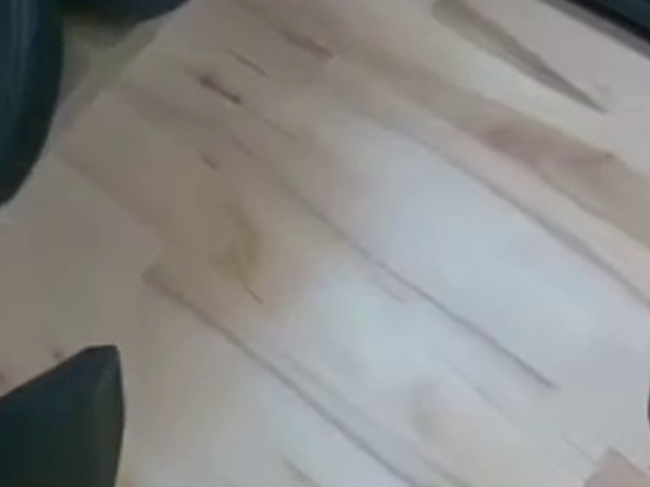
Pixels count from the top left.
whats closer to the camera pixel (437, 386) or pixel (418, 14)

pixel (437, 386)

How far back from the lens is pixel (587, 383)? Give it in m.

0.380m

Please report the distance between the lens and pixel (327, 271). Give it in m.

0.409m

